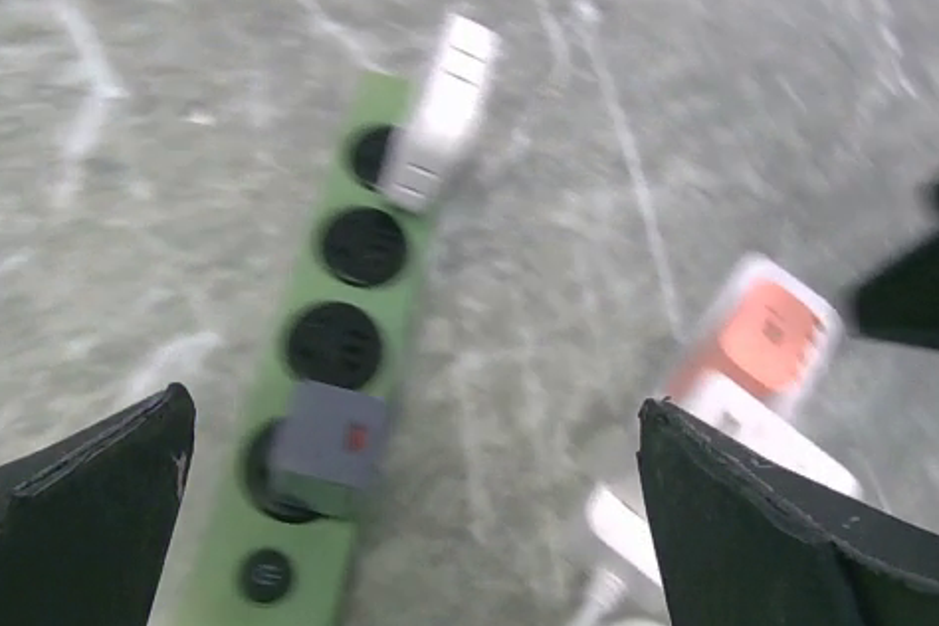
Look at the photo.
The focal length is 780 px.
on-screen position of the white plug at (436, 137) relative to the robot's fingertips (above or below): above
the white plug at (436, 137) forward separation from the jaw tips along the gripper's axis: 13 cm
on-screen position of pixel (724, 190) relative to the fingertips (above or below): above
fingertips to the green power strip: 11 cm
